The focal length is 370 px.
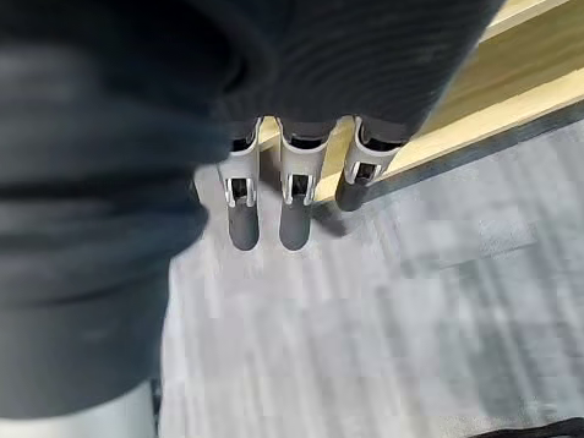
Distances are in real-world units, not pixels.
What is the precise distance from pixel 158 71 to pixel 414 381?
561mm

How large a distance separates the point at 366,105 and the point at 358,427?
563mm

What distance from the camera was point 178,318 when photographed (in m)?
0.733

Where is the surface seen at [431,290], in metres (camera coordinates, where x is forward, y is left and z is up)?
(0.532, -0.199, -0.103)

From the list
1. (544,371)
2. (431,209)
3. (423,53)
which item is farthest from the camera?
(431,209)

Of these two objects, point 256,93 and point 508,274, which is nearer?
point 256,93

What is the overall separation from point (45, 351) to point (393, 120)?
8.4 cm

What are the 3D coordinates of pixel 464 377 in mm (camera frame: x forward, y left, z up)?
(488, -230, -212)

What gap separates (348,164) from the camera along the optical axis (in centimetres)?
15.2

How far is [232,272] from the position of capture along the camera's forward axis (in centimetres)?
69.4

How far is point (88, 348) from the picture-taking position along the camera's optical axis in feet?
0.172

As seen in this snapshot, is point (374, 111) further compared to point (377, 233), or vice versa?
point (377, 233)

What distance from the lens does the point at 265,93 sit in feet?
0.219

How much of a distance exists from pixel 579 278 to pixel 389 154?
469 mm

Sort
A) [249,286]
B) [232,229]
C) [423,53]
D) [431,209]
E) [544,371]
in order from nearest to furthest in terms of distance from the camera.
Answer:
[423,53]
[232,229]
[544,371]
[431,209]
[249,286]

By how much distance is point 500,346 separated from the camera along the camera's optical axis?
48.1 centimetres

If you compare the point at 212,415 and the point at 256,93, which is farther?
the point at 212,415

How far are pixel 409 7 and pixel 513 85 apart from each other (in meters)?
0.468

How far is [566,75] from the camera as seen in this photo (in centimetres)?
42.6

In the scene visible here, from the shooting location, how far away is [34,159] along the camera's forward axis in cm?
4.0

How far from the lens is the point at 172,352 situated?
720 millimetres

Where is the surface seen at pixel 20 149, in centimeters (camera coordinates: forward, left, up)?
(3.9, 3.0, 0.8)
